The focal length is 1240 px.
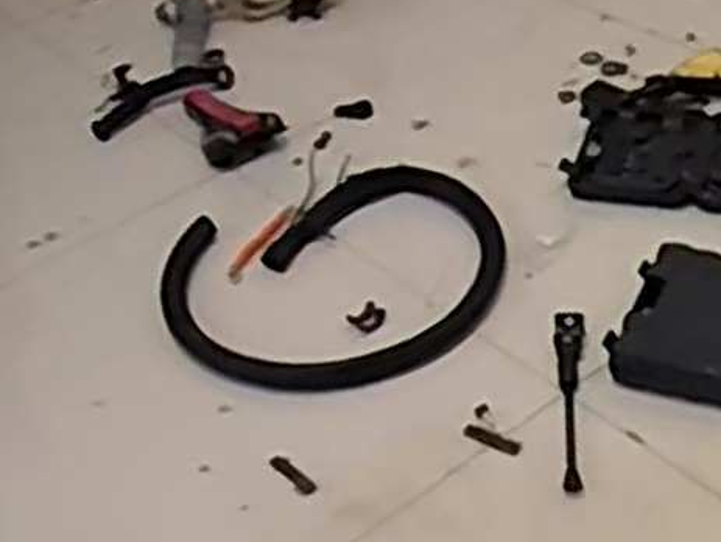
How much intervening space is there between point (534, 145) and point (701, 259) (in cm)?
41.6

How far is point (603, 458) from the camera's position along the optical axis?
148.9cm

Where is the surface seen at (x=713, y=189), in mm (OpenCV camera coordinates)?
(542, -125, 1893)

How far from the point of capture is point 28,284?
1.830 meters

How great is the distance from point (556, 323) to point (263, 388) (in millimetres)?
399

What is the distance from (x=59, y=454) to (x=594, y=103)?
1.077 meters

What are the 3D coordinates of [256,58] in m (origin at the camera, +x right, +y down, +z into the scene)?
(-0.190, -0.388, 2.334)

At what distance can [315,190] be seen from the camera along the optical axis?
6.454 ft

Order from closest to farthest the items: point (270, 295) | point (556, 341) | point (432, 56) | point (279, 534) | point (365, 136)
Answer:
point (279, 534) < point (556, 341) < point (270, 295) < point (365, 136) < point (432, 56)

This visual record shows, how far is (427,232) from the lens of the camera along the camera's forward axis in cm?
186.0

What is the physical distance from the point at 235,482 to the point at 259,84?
963 millimetres

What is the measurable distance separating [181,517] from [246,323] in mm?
343

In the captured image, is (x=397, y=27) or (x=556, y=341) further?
(x=397, y=27)

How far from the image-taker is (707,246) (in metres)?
1.727

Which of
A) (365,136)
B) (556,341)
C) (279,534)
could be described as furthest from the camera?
(365,136)

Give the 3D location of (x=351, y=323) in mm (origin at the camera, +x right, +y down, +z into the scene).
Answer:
(-13, 73, 1731)

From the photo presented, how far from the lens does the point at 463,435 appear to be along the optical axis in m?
1.529

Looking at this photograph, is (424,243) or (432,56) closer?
(424,243)

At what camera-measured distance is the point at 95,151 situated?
213.5cm

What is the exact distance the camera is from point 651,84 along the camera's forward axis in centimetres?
215.1

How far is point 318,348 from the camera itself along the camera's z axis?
1691mm

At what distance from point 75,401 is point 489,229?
2.138ft
